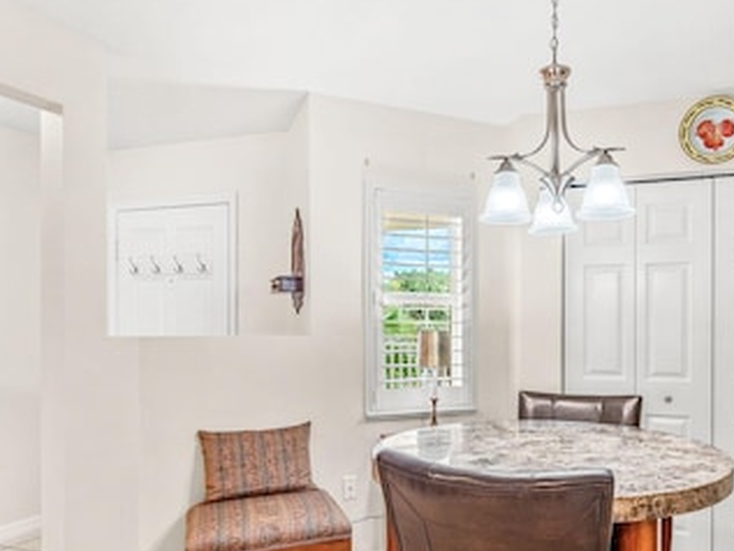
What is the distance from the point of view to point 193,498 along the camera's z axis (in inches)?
115

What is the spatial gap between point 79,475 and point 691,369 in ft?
9.54

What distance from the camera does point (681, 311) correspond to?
2.92 metres

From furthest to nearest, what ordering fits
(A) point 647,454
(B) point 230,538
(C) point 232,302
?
(C) point 232,302 > (B) point 230,538 > (A) point 647,454

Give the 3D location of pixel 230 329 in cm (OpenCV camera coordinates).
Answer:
(-84, 38, 411)

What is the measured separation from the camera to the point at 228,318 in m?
4.14

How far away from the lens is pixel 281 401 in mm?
3083

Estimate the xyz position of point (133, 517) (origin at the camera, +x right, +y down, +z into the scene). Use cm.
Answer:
(-101, 111, 281)

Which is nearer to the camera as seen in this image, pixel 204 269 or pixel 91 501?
pixel 91 501

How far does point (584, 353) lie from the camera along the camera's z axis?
316cm

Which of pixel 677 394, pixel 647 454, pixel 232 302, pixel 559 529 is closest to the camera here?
pixel 559 529

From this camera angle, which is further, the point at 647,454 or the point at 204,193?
the point at 204,193

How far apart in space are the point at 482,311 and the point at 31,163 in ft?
9.85

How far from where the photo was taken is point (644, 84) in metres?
2.89

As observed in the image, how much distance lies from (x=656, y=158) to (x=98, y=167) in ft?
8.83

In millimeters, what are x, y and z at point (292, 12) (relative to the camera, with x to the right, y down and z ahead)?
(-251, -1011, 2521)

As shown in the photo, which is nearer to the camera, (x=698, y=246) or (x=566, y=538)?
(x=566, y=538)

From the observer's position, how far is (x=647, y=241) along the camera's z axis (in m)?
3.04

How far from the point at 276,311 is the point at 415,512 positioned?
2748 millimetres

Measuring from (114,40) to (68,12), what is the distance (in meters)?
0.23

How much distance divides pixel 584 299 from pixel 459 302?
28.0 inches

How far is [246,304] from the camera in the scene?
4.09m

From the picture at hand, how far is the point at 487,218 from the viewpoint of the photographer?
2075 mm
